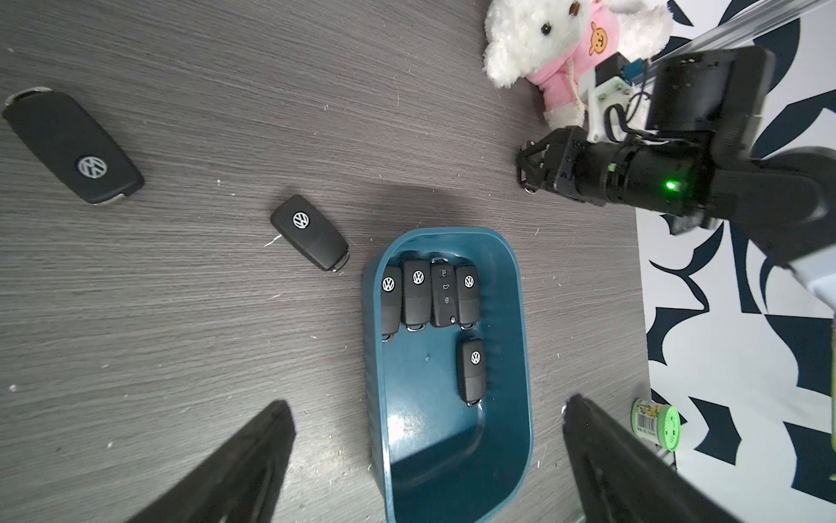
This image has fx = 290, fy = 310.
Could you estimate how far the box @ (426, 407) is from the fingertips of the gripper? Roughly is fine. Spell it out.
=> Nine inches
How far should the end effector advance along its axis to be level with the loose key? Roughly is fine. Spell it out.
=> Seven inches
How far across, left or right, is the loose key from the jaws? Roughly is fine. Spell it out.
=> Left four inches
